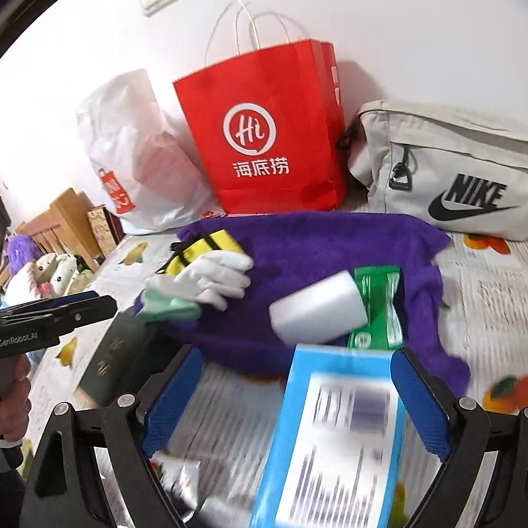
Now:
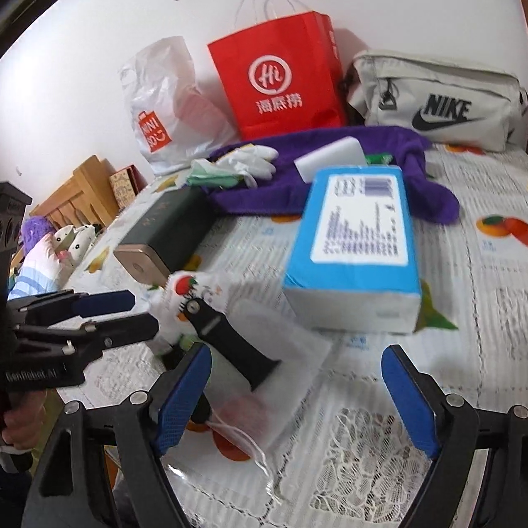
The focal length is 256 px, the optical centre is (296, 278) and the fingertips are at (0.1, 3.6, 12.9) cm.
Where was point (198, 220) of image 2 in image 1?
[159, 357]
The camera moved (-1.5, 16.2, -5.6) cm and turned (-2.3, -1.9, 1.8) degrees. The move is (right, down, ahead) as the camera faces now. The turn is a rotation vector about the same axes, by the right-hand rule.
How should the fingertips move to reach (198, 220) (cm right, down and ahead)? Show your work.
In image 1: (159, 357)
Lens distortion: too large to triangulate
Depth: about 30.2 cm
Right of the camera: about -12.4 cm
Down from the camera: about -7.4 cm
From the fingertips = (right, down, depth) - fingertips = (-12.4, -7.4, 30.2) - (0.1, 3.6, 12.9) = (-12.5, -11.0, 17.3) cm
Would closing now pinch that exact spot? no
